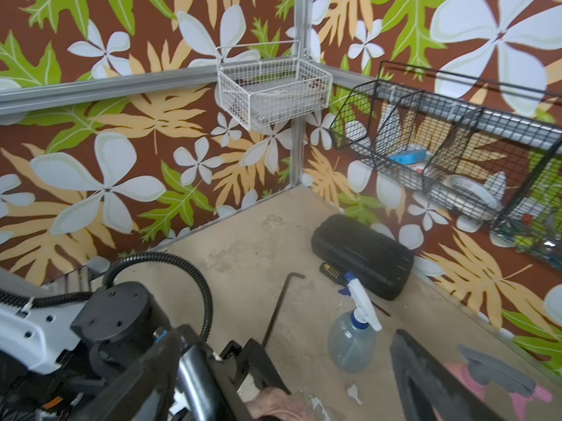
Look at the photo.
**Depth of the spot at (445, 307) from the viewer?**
56 centimeters.

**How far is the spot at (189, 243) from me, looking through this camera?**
71 centimeters.

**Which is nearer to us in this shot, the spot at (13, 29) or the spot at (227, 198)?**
The spot at (13, 29).

